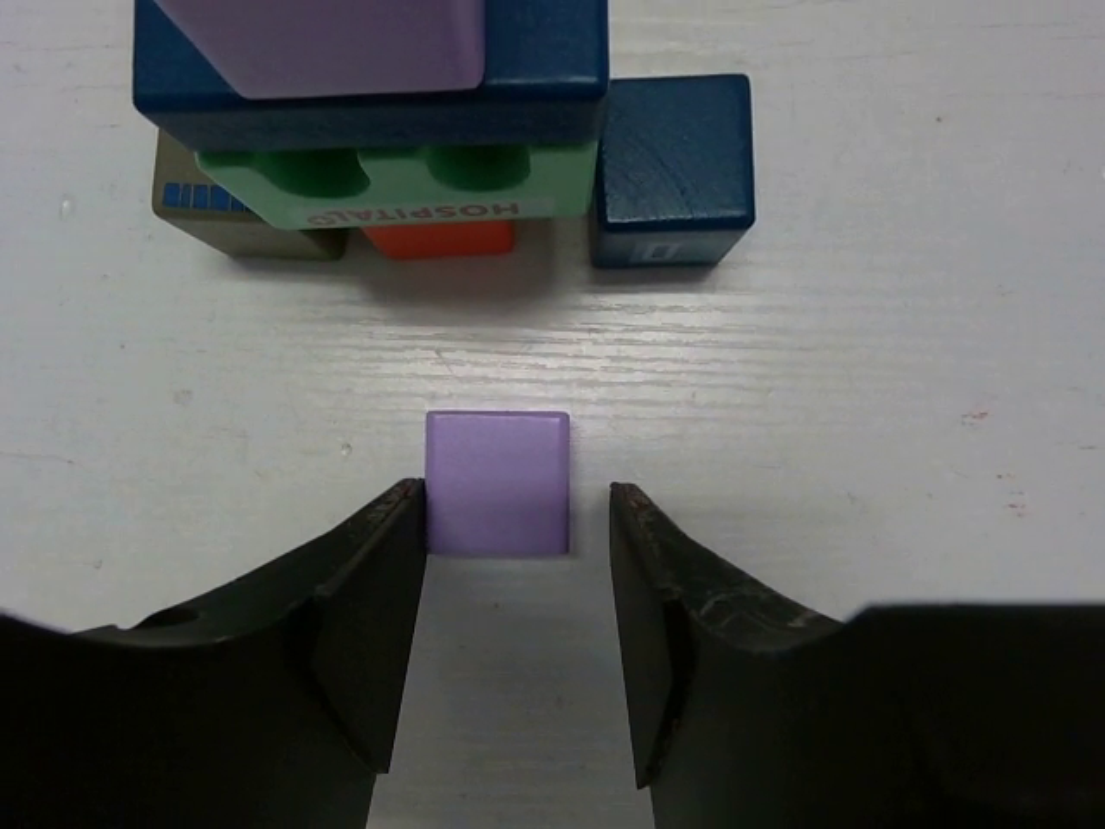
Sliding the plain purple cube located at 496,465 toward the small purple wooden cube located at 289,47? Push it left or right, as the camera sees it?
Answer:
left
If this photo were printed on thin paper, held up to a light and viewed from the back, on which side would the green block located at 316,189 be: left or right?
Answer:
right
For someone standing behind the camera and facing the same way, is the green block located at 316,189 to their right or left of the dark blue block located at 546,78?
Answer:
left
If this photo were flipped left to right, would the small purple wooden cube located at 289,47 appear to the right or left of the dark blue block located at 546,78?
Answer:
right
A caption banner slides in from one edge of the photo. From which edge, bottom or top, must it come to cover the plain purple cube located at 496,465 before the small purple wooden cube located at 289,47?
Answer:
bottom
